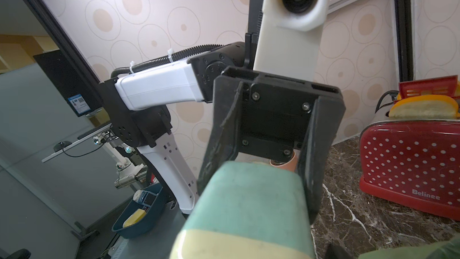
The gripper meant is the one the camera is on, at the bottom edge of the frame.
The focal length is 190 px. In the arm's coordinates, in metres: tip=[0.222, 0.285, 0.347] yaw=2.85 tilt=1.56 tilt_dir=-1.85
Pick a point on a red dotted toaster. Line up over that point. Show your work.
Red dotted toaster: at (452, 169)
Spot straight below the gripper: (256, 257)
Offset right in the picture ≈ 0.284 m
Offset up in the picture ≈ 0.222 m
Picture right, in the arm's axes = (cos(yaw), sin(yaw)) = (cos(2.85), sin(2.85)) = (-0.958, 0.287)
Picture up, in the arm's axes = (-sin(yaw), cos(yaw)) = (-0.287, -0.958)
Move = offset right × picture right + offset up × picture up = 0.284 × (-0.958, 0.287) + 0.222 × (-0.287, -0.958) = (-0.336, -0.131) m
New position = tip + move = (0.222, 0.285) + (-0.336, -0.131) = (-0.114, 0.154) m
Distance to move = √((-0.336)² + (-0.131)²) = 0.361 m
Lined up to begin with (within 0.02 m)? 0.361 ≥ 0.02, so no
